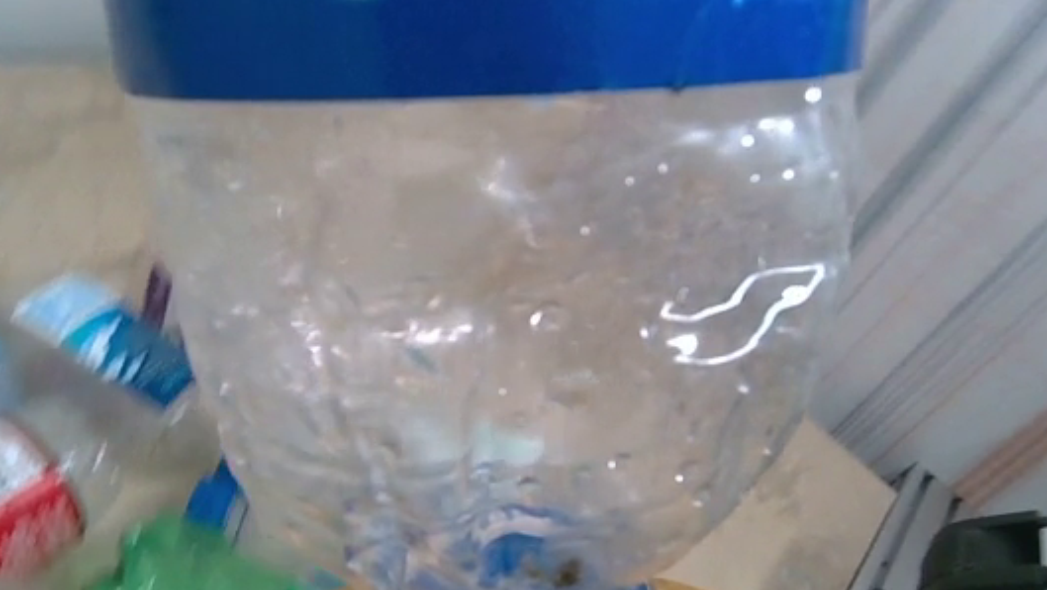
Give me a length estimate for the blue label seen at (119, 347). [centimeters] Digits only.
6.0

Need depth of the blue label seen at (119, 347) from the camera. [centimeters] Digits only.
36.9

